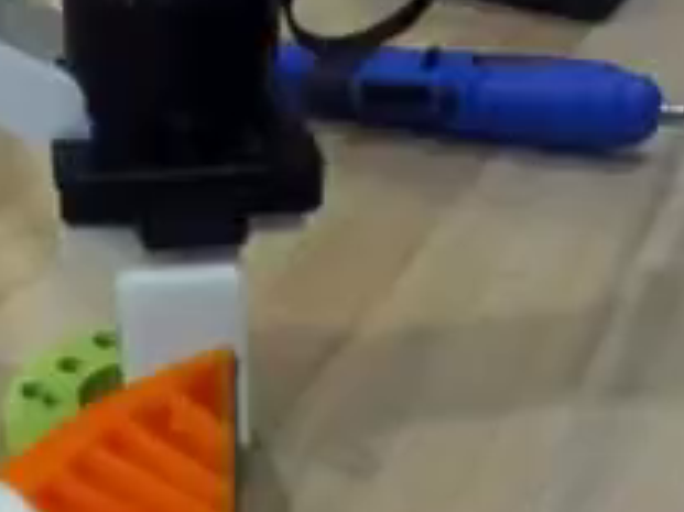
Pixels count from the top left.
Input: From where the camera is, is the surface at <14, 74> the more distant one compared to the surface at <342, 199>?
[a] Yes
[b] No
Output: [b]
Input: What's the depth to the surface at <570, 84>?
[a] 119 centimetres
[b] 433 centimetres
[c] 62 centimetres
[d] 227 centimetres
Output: [c]
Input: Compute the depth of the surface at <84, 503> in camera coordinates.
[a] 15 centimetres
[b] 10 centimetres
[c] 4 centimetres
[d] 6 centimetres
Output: [a]
